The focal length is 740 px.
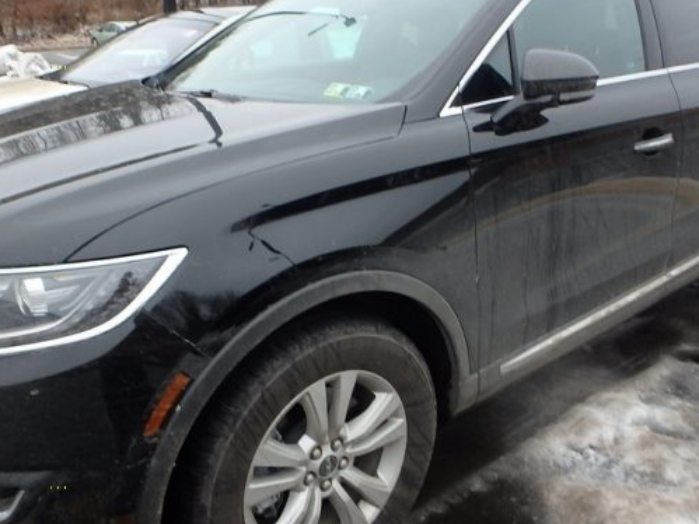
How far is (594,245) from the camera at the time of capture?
9.09ft

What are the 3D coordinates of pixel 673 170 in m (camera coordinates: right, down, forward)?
(1.33, -0.38, 3.06)

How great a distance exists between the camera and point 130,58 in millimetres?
6015

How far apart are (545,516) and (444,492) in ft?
1.15

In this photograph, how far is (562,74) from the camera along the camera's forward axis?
94.1 inches

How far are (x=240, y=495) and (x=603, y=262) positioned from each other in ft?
5.42

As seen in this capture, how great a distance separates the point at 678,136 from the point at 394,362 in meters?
1.72

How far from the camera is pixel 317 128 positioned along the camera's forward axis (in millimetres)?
2145

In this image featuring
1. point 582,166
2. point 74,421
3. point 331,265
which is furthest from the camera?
point 582,166

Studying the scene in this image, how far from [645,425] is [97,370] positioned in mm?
2306

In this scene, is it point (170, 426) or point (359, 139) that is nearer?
point (170, 426)

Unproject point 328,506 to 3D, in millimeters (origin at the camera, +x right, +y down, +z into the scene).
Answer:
(-63, 708, 2216)

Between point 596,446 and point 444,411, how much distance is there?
81 cm

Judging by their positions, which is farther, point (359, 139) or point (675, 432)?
point (675, 432)

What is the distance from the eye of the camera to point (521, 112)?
96.4 inches

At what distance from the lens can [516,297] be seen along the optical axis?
2522mm

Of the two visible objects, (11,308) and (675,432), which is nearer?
(11,308)

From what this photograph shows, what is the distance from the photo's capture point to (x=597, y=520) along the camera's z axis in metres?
2.55

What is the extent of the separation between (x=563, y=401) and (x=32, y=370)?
2.36 metres

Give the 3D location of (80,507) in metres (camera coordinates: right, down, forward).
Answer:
(-0.61, 0.55, 1.71)

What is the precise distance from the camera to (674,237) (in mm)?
3184

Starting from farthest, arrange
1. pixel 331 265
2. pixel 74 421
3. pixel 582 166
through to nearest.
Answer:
pixel 582 166, pixel 331 265, pixel 74 421

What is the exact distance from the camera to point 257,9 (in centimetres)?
365
